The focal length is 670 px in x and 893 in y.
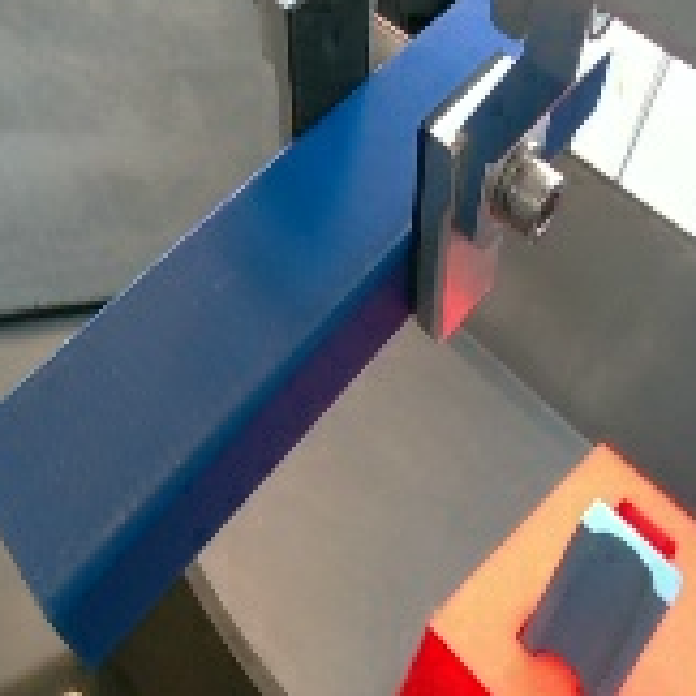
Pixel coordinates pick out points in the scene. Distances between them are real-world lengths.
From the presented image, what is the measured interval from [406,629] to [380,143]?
0.789ft

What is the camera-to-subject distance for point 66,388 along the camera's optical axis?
4.26 inches

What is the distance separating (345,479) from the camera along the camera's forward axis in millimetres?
397

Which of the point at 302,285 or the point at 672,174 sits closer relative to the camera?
the point at 302,285

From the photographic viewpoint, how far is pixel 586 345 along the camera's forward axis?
565 millimetres

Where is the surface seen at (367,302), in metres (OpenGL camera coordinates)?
(0.003, 0.006, -0.120)

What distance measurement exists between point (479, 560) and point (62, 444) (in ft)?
1.060

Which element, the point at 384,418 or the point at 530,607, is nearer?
the point at 530,607

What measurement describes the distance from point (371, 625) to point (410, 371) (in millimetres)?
221

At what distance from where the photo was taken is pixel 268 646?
11.50 inches

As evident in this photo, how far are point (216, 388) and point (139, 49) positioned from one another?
41.4 centimetres

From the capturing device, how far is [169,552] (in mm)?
106

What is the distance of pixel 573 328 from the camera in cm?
57.1

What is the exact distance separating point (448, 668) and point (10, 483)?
200mm

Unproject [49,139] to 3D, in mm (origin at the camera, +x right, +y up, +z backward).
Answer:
(-180, 94, -404)

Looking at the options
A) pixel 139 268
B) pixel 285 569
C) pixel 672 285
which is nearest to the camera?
pixel 285 569

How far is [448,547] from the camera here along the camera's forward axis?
1.277 feet

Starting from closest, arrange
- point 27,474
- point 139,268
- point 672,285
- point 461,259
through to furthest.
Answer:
point 27,474 → point 461,259 → point 139,268 → point 672,285

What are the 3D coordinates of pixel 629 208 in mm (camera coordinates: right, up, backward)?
(233, 87, -551)

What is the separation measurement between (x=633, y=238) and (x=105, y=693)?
0.475 meters

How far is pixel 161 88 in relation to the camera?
47.6cm

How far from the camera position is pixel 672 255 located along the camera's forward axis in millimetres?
533

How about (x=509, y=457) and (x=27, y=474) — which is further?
(x=509, y=457)
